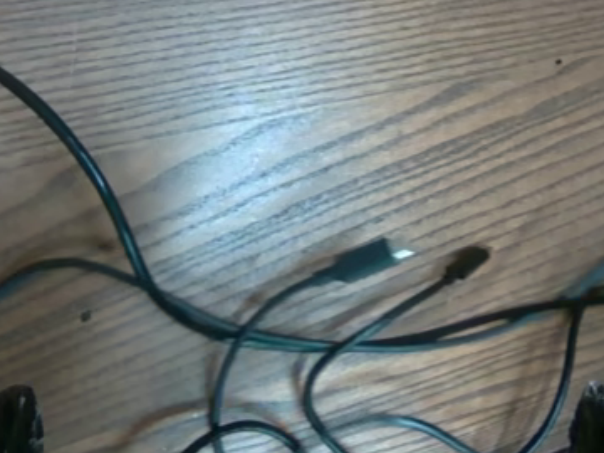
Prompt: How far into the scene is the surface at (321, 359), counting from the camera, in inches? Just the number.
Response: 10.3

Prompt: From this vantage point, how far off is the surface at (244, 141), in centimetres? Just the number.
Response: 24.9

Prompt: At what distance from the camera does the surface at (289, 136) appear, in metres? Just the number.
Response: 0.254

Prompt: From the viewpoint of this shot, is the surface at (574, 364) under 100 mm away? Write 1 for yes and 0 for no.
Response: 0

